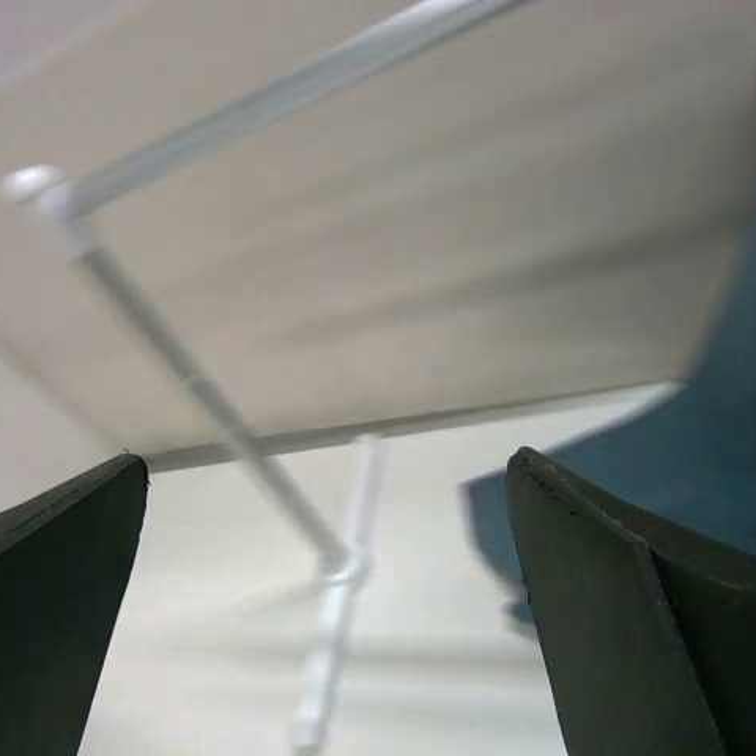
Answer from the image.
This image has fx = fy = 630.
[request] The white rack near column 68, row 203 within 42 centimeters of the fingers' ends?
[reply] yep
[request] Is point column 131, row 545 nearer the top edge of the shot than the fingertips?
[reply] nope
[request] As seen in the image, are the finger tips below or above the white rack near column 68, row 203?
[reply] below
